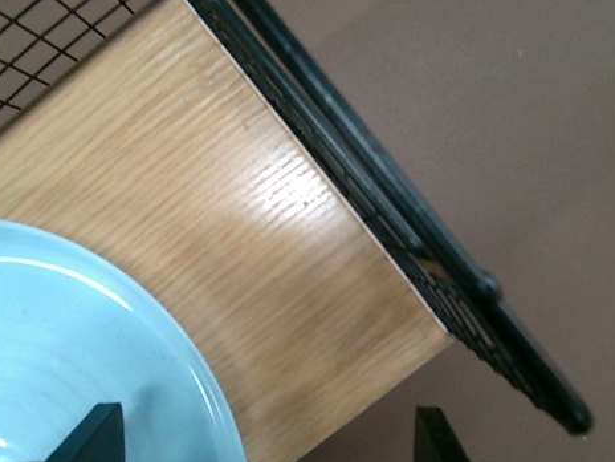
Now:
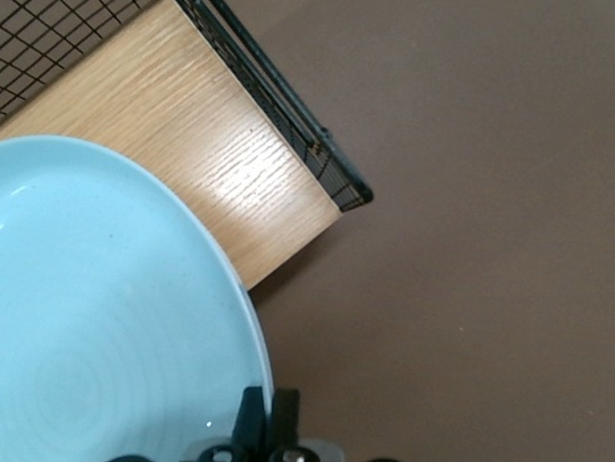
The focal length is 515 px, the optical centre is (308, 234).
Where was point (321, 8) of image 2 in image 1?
[395, 8]
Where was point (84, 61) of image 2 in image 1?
[49, 98]
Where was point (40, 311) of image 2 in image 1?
out of view
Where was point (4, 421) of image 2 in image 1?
out of view
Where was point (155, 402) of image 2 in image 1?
out of view
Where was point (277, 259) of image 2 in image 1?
[347, 409]
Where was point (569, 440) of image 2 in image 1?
out of view
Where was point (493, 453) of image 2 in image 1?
out of view
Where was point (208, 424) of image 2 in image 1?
out of view
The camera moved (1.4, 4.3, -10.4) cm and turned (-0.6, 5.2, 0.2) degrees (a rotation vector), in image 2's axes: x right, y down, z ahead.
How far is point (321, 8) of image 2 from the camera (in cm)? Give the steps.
Match in image 1: (395, 8)
Lens distortion: small
Without the rotation = (395, 8) rotated by (0.6, -5.2, -0.2) degrees = (347, 4)
Disparity in x = 347 - 321 = 26 px
Pixels from centre = 347 - 308 = 39 px
Depth = (focal length * move right - pixels from centre * move ahead) / disparity = (515 * 1.4 - 39 * (-10.4)) / 26 = (721 - (-405.6)) / 26 = 1126.6 / 26 = 43.3 cm
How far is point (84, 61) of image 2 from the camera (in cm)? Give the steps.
Match in image 1: (49, 98)
Lens distortion: small
Without the rotation = (49, 98) rotated by (0.6, -5.2, -0.2) degrees = (-14, 86)
Disparity in x = -14 - 84 = -98 px
Pixels from centre = -14 - 308 = -322 px
Depth = (focal length * move right - pixels from centre * move ahead) / disparity = (515 * 1.4 - (-322) * (-10.4)) / (-98) = (721 - 3348.8) / (-98) = -2627.8 / (-98) = 26.8 cm
